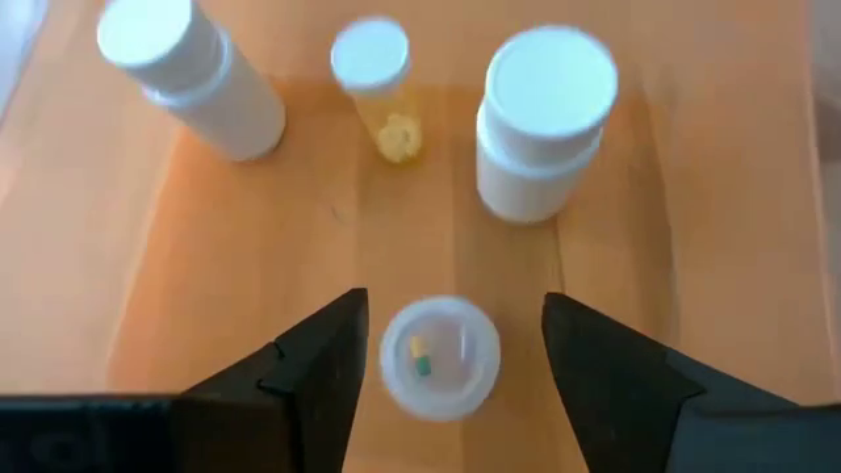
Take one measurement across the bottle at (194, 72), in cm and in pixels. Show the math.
Real size ≈ 3.7 cm
Endpoints: (162, 106), (229, 35)
Apparent size = √((229 - 162)² + (106 - 35)²) = 98 px
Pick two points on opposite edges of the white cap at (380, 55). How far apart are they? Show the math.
Real size ≈ 2.7 cm
Endpoints: (331, 55), (409, 55)
Apparent size = 409 - 331 = 78 px
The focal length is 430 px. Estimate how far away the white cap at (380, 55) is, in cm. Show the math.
Depth = focal length × real size / apparent size = 430 × 2.7 / 78 = 14.9 cm
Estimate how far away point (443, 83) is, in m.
0.210
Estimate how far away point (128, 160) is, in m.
0.223
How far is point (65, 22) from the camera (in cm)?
26.1
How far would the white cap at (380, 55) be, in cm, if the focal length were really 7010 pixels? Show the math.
Depth = focal length × real size / apparent size = 7010 × 2.7 / 78 = 242.7 cm
